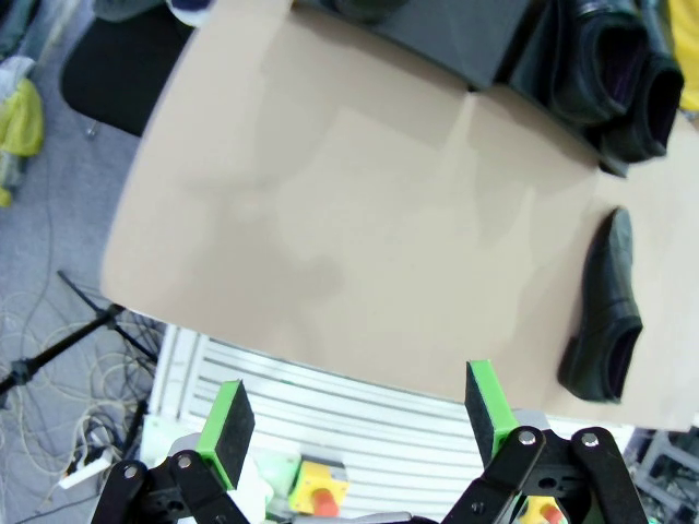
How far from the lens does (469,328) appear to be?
45.5 centimetres

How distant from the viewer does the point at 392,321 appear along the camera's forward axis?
1.415 ft

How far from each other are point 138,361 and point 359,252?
111.7 centimetres

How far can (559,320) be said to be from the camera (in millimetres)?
491

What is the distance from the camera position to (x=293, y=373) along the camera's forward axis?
56.1 centimetres

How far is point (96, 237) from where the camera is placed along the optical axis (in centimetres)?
113.7

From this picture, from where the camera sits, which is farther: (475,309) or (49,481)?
(49,481)

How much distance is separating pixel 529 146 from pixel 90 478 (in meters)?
1.77

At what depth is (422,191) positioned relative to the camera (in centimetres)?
42.0

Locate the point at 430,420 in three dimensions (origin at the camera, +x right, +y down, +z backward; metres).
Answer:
(0.127, 0.256, -0.625)

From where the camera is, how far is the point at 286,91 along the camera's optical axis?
373mm

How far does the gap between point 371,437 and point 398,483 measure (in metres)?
0.12

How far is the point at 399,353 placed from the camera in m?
0.44

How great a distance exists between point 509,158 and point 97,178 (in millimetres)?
1265

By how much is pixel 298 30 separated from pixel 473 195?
268 millimetres

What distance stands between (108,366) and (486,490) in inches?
55.90

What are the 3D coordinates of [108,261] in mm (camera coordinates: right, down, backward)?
(-252, -7, -352)

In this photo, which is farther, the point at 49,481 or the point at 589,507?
the point at 49,481

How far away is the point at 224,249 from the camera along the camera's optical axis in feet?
1.25

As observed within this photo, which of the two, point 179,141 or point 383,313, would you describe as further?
point 383,313

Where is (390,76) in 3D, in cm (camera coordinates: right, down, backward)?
(3.8, -20.7, -39.6)

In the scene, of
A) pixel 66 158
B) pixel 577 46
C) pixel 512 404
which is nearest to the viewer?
pixel 577 46

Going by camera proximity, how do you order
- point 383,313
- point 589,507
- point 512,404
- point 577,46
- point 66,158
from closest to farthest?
point 589,507 → point 577,46 → point 383,313 → point 512,404 → point 66,158
